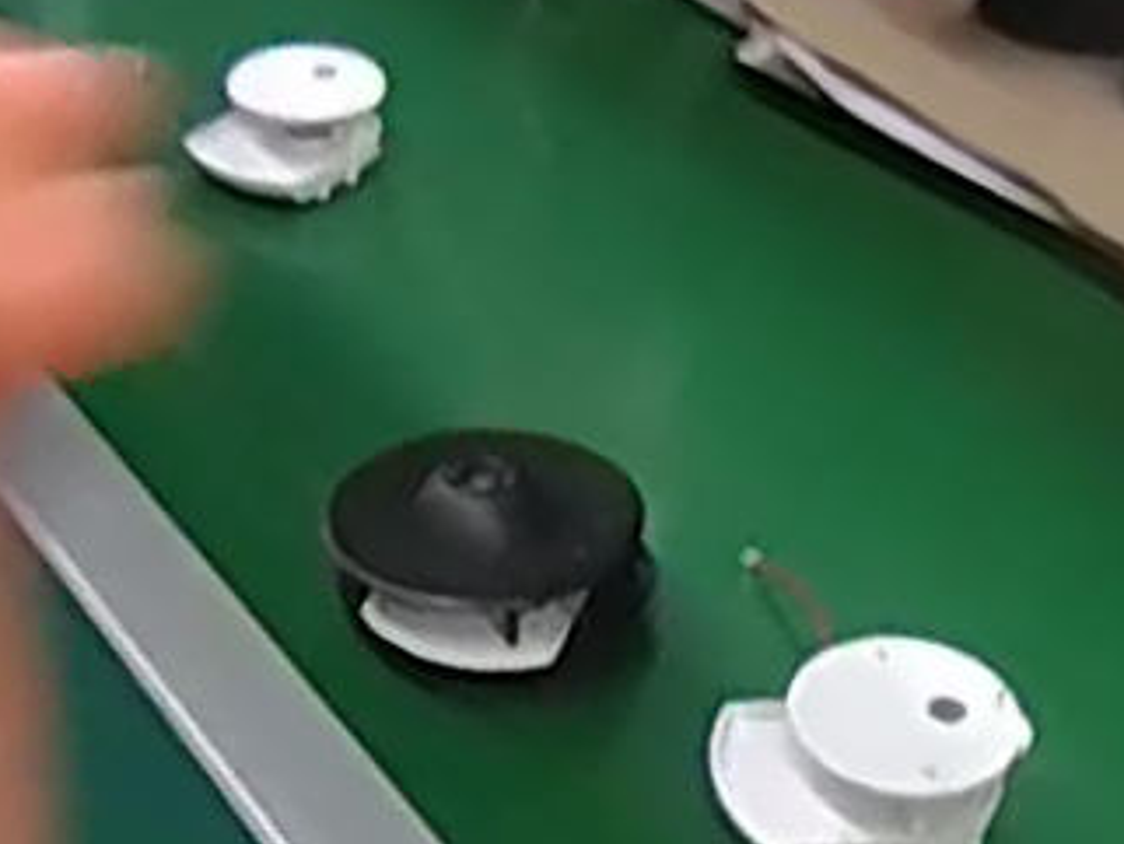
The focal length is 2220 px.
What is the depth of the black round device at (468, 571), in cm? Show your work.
Endpoints: (328, 550), (649, 550)
Physical size ≈ 10.0 cm
Apparent size = 649 − 328 = 321 px
Distance from the camera = focal length × physical size ÷ apparent size = 2220 × 10.0 ÷ 321 = 69.2 cm
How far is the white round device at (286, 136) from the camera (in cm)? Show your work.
Endpoints: (185, 136), (384, 136)
Physical size ≈ 8.3 cm
Apparent size = 384 − 185 = 199 px
Distance from the camera = focal length × physical size ÷ apparent size = 2220 × 8.3 ÷ 199 = 92.6 cm
